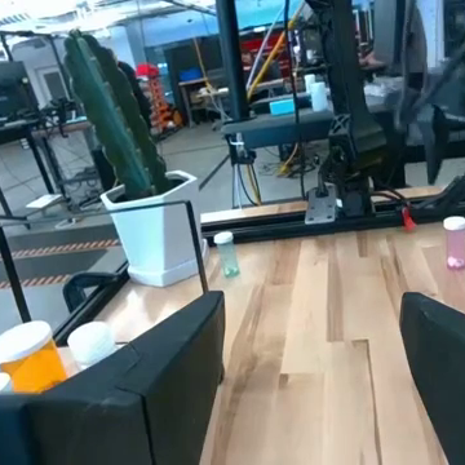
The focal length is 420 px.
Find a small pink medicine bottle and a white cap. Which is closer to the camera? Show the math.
Small pink medicine bottle: at (455, 224), depth ≈ 51.3 cm
White cap: at (23, 340), depth ≈ 32.8 cm
Compare the depths: 32.8 < 51.3
Closer to the camera: white cap
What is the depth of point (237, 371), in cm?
42.1
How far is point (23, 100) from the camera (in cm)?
355.2
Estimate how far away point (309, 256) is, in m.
0.625
